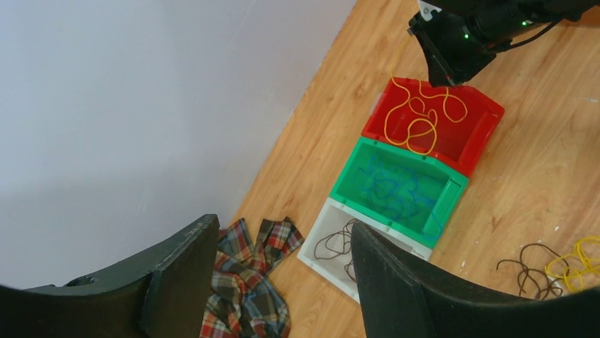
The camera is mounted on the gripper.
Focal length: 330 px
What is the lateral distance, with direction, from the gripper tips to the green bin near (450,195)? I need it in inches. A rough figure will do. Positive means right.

10

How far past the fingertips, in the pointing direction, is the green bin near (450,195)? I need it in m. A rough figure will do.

0.22

